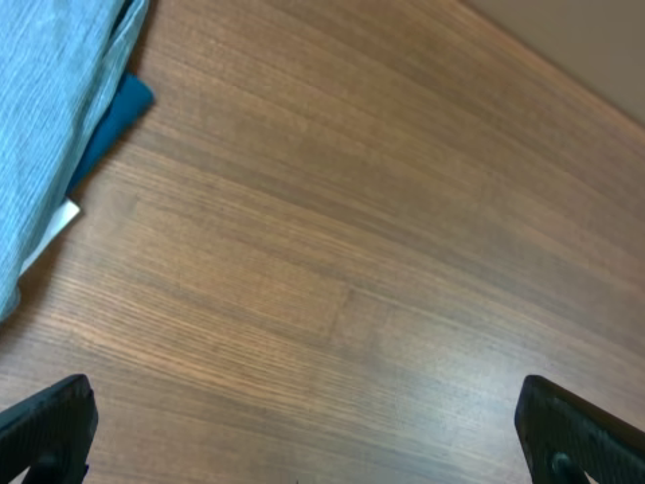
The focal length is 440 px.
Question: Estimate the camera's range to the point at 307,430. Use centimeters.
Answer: Close to 31.1 centimeters.

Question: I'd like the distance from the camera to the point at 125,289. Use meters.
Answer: Roughly 0.278 meters.

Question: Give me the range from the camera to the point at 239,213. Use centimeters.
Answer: That's 30.9 centimeters.

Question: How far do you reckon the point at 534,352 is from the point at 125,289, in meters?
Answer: My estimate is 0.341 meters.

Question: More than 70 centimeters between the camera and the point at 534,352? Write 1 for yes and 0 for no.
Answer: 0

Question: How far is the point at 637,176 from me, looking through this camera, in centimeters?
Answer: It's 46.0 centimeters away.

